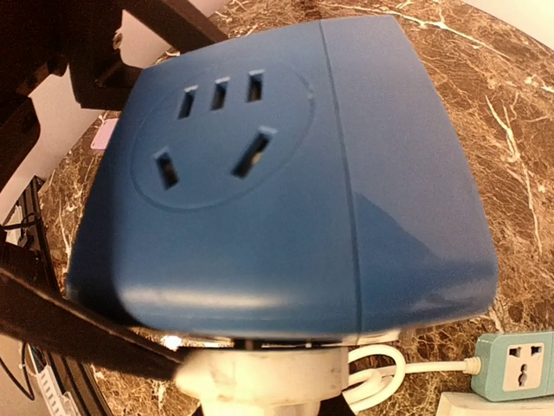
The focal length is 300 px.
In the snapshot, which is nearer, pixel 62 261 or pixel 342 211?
pixel 342 211

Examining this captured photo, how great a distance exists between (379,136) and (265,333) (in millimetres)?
26

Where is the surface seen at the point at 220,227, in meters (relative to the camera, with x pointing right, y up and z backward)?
(-0.005, -0.002, -0.032)

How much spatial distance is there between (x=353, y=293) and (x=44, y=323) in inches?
1.43

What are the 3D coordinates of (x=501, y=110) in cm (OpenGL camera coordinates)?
(24.2, 10.2, -23.1)

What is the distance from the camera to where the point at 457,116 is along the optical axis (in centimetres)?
24.6

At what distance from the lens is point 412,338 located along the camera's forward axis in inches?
7.72

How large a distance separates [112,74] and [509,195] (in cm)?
29.7

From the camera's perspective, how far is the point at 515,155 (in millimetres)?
213

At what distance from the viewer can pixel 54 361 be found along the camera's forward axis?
29.2 cm

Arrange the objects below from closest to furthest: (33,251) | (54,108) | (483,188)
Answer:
(483,188) < (33,251) < (54,108)

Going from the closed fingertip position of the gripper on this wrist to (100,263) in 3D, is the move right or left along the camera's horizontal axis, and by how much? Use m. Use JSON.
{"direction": "left", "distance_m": 0.024}

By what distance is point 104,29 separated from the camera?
2.83 inches

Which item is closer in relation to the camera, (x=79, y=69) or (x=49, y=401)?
(x=79, y=69)

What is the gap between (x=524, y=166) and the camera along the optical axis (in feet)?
0.677

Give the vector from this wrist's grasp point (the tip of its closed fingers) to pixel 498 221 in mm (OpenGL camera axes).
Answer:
(196, 41, -109)

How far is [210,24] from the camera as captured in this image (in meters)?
0.066

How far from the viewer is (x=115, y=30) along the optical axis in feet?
0.255

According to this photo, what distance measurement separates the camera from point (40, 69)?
0.078 meters

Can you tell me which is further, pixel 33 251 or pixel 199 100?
pixel 33 251

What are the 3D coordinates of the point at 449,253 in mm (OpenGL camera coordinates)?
(17, -4, -25)

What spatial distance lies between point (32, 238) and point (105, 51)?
460 millimetres

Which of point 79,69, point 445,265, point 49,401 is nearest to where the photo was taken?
point 445,265

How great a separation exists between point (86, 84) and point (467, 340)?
0.921 feet

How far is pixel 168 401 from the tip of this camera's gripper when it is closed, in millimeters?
217

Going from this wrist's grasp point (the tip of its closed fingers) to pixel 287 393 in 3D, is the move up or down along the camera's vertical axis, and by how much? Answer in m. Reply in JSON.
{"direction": "up", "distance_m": 0.025}
